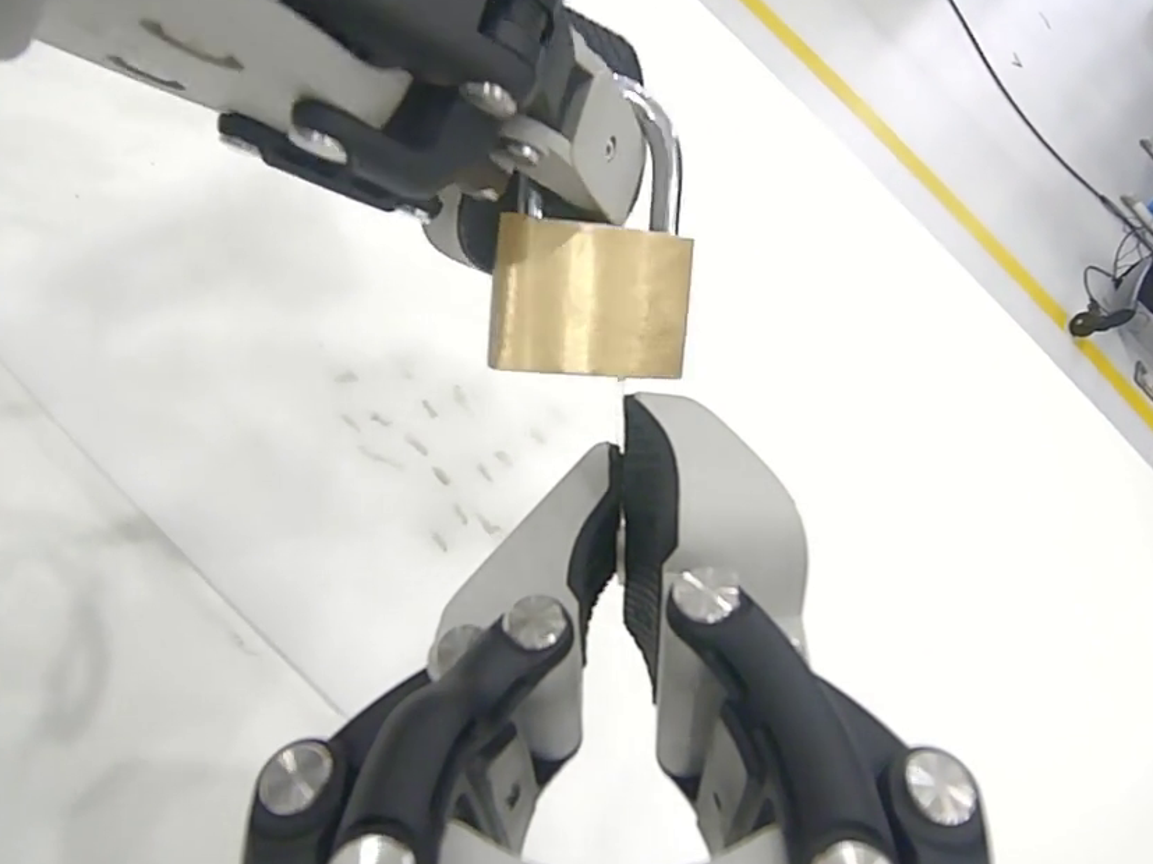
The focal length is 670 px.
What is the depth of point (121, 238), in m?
0.225
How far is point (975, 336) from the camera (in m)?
0.423
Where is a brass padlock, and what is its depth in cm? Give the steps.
Location: (591, 298)
Edge pixels: (501, 220), (674, 231)
Size in the image = √((674 − 501)² + (231 − 220)²) = 173 px
Physical size ≈ 3.7 cm
Depth = focal length × physical size / size in the image = 670 × 3.7 / 173 = 14.3 cm
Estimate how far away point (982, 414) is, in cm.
39.8
